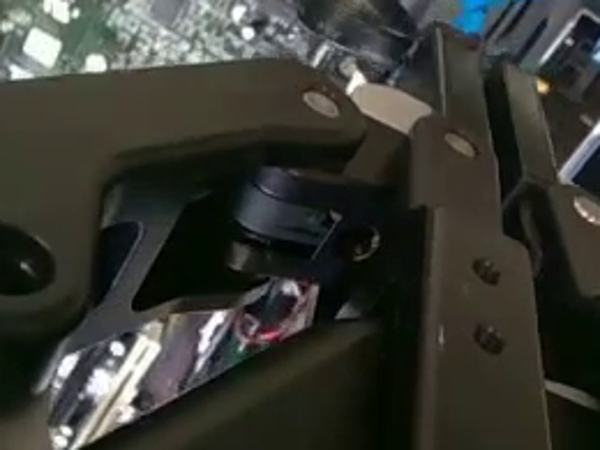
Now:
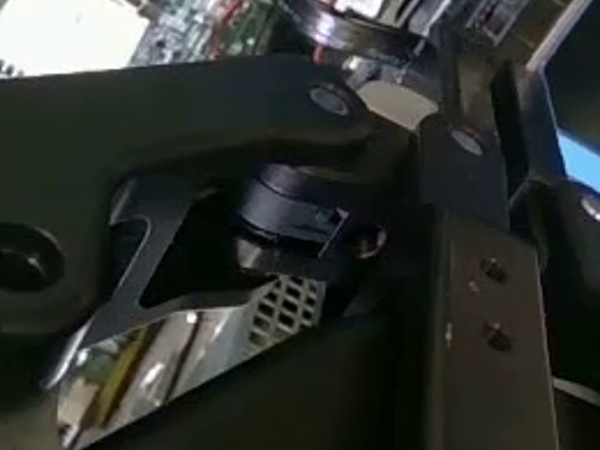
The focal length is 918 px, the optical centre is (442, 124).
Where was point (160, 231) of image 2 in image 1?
on the gripper
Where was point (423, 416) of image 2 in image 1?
on the gripper
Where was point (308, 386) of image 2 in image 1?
on the gripper
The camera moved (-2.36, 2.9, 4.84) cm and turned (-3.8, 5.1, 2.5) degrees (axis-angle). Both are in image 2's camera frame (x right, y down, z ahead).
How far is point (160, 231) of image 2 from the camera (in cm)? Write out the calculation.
Same point in image 1: it moves with the camera, so can't triangulate
Depth ≈ 9.7 cm
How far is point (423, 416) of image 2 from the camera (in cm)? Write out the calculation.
Same point in image 1: it moves with the camera, so can't triangulate
Depth ≈ 7.3 cm
